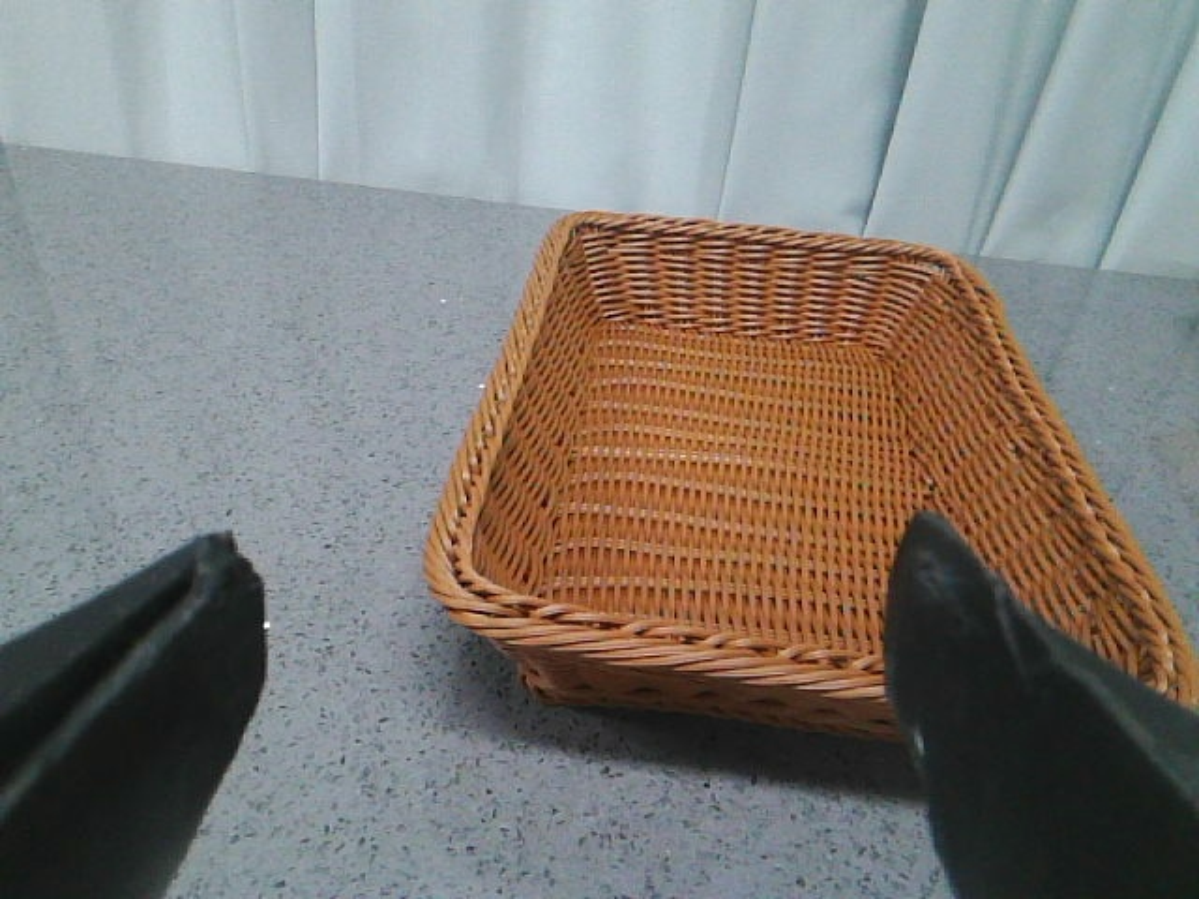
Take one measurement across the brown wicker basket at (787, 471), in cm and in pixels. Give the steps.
True size: about 24.2 cm
Edges: (461, 443), (1117, 512)
Size in pixels = sqrt((1117 - 461)^2 + (512 - 443)^2) = 660 px
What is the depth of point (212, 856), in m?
0.269
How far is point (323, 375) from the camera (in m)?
0.491
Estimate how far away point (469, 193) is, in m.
0.730
